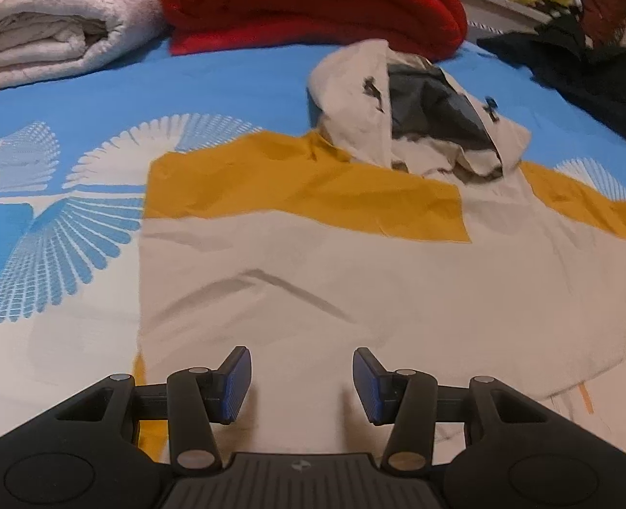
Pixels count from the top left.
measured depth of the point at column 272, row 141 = 13 in.
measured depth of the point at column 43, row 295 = 10 in.
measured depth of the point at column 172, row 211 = 11 in.
